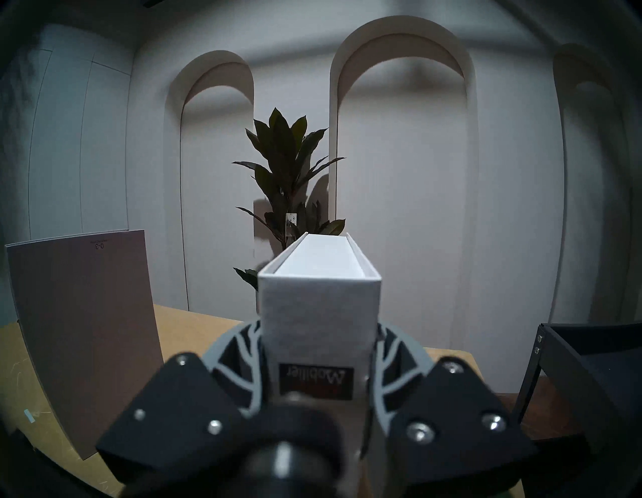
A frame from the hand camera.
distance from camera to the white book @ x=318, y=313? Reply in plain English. The range from the camera to the white book @ x=318, y=313 is 0.09 m.
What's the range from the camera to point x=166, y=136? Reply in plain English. Point x=166, y=136 sits 1.70 m from the camera.
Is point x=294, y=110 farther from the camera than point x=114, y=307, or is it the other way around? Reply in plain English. From the camera's viewpoint, the farther of point x=294, y=110 and point x=114, y=307 is point x=294, y=110.
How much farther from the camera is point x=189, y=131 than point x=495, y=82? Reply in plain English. Relative to the camera, point x=189, y=131 is deeper than point x=495, y=82 by 0.75 m.
